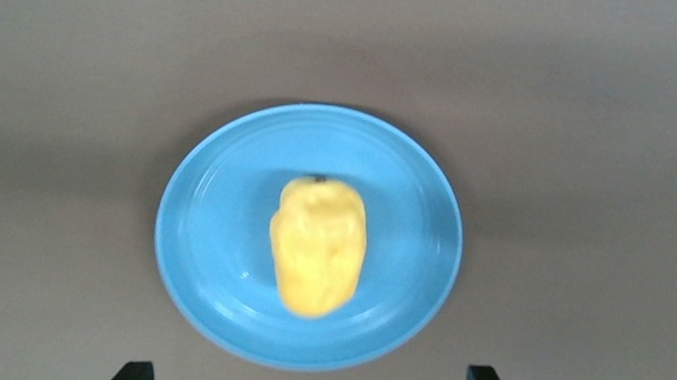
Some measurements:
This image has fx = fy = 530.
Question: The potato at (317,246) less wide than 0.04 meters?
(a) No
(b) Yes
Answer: a

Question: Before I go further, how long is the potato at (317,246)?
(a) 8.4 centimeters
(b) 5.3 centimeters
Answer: a

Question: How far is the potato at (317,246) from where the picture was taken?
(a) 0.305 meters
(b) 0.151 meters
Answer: a

